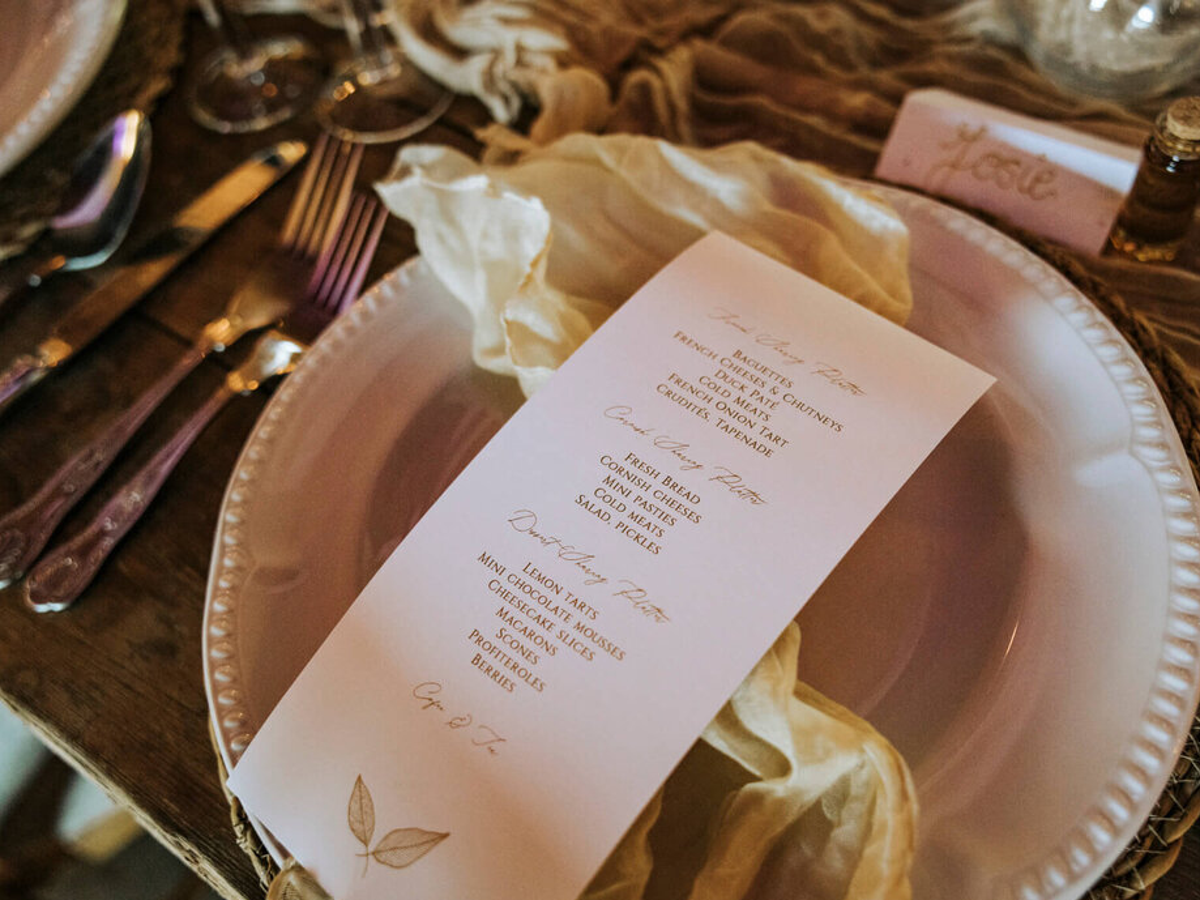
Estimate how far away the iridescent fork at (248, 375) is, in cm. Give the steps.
Edges: (388, 210), (39, 611)
True size ≈ 28.4 cm
Size in pixels = sqrt((388 - 39)^2 + (611 - 210)^2) = 532 px
Focal length ≈ 930 px
Distance from the camera = focal length * true size / size in pixels = 930 * 28.4 / 532 = 49.6 cm
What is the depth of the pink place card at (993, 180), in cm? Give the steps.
Edges: (894, 120), (1123, 205)
True size ≈ 13.6 cm
Size in pixels = sqrt((1123 - 894)^2 + (205 - 120)^2) = 244 px
Distance from the camera = focal length * true size / size in pixels = 930 * 13.6 / 244 = 51.8 cm
